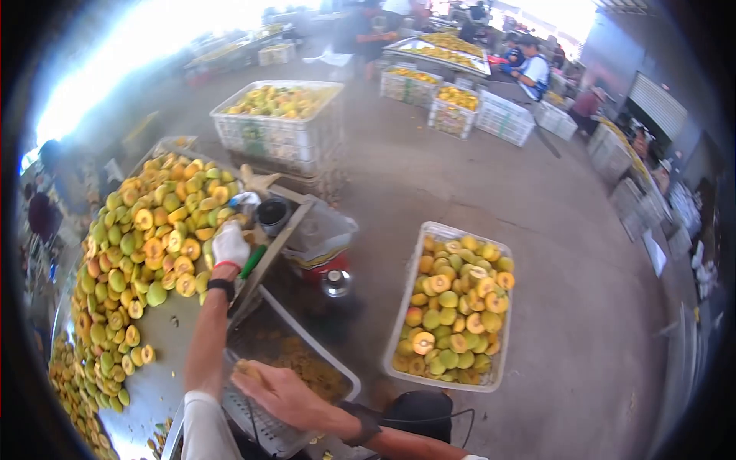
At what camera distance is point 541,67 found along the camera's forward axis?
70.86 inches

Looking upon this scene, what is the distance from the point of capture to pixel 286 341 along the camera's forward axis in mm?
786

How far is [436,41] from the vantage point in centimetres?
310.3

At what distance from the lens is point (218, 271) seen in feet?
1.318

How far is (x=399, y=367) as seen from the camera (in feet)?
2.040

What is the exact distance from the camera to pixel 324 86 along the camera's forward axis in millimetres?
887

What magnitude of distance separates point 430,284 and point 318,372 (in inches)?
20.44

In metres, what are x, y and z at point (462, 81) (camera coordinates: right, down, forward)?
(1.011, -1.731, 2.188)

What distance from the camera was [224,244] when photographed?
0.441 meters

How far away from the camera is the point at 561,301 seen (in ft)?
4.198

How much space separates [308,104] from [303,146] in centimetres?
19.9

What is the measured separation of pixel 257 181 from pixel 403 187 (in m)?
0.979

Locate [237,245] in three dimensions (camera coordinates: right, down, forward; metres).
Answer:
(-0.304, 0.031, 0.459)

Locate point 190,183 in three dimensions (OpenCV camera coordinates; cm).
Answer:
(-59.8, -15.4, 57.9)

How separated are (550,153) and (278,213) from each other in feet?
7.294

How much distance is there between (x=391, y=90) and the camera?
74.00 inches
